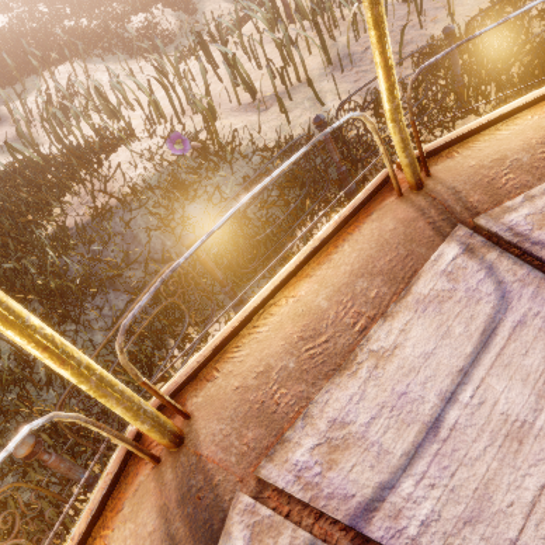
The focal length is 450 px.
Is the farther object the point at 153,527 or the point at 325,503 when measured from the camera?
the point at 153,527

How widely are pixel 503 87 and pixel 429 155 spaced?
128 inches

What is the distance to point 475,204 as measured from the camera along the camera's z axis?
2.44m

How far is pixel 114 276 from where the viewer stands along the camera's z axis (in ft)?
20.4

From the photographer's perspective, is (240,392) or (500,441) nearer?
(500,441)

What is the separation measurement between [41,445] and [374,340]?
262 centimetres

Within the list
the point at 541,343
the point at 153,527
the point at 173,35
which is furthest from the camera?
the point at 173,35

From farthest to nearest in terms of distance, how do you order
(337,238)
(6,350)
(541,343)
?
1. (6,350)
2. (337,238)
3. (541,343)

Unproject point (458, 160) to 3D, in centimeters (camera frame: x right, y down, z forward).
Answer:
(117, -70, 264)

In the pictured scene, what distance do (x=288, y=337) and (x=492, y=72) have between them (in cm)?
477

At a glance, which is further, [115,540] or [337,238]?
[337,238]

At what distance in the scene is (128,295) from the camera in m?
6.23

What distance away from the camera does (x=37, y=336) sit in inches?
66.1

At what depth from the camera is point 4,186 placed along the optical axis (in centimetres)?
950

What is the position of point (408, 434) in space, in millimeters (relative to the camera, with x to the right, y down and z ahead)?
(554, 648, 1789)

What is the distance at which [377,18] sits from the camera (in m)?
2.00

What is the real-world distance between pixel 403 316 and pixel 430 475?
73cm

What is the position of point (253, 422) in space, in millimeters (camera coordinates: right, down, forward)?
(-71, 685, 2149)

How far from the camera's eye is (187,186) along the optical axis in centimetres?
664

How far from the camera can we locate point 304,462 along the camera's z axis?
1.93 m

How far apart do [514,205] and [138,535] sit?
7.78ft

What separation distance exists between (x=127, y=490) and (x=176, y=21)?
17.5 meters

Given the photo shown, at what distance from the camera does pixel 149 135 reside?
768 centimetres
